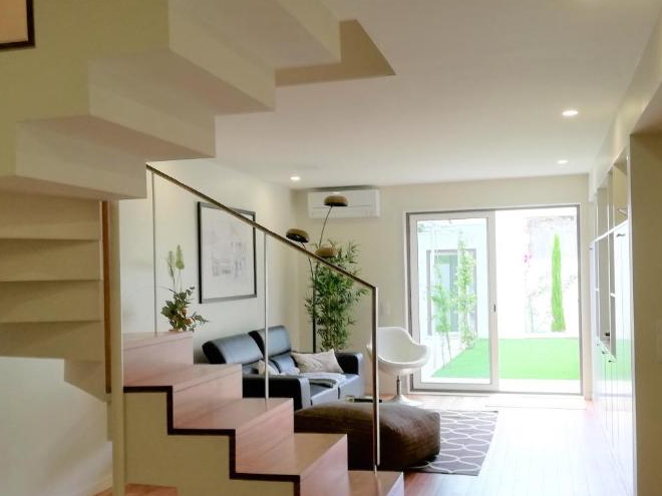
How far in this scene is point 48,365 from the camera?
14.7ft

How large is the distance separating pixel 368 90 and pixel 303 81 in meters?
0.43

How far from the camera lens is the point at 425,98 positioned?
4756mm

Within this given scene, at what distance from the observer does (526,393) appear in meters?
8.72

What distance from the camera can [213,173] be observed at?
698 cm

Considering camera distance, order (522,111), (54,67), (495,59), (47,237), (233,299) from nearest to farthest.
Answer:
1. (54,67)
2. (47,237)
3. (495,59)
4. (522,111)
5. (233,299)

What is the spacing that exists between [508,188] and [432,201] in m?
0.87

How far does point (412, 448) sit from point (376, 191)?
163 inches

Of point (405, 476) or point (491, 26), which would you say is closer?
point (491, 26)

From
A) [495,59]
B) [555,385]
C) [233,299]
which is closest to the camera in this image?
[495,59]

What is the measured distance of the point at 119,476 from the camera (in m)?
3.27

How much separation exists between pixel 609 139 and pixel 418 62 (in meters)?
2.58

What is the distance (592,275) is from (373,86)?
4.31 meters

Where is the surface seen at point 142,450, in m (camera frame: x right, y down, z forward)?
(-0.84, 0.90, 3.26)

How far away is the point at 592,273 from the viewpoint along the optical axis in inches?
306

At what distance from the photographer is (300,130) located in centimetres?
567

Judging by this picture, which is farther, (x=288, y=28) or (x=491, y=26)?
(x=491, y=26)

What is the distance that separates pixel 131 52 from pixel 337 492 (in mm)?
2130

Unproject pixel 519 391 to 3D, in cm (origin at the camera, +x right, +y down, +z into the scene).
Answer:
(219, 168, 879)

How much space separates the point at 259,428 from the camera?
3354 mm

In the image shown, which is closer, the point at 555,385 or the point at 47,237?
the point at 47,237

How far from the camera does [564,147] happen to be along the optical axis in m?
6.72

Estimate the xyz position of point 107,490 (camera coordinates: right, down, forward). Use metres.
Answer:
(-1.52, 1.66, 4.98)
